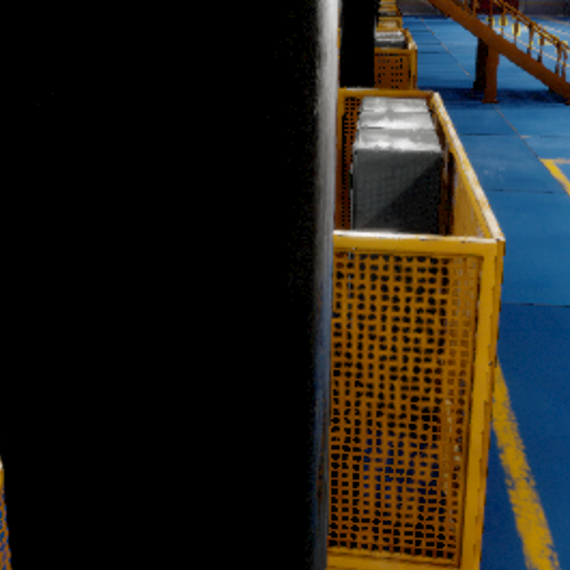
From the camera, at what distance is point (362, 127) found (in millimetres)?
5344

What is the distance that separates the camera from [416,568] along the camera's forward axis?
3.86 meters

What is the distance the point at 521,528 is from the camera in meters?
4.79

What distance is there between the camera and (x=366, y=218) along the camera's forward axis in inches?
195

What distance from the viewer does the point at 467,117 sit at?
1617cm

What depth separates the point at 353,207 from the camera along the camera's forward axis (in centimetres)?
495

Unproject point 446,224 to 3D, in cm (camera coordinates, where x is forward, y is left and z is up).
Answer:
(508, -119, 49)

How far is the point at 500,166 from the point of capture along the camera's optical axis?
40.2ft

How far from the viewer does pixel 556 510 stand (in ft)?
16.1

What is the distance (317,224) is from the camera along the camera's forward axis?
0.88 metres

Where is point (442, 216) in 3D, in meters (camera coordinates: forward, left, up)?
(5.72, -1.31, 0.63)
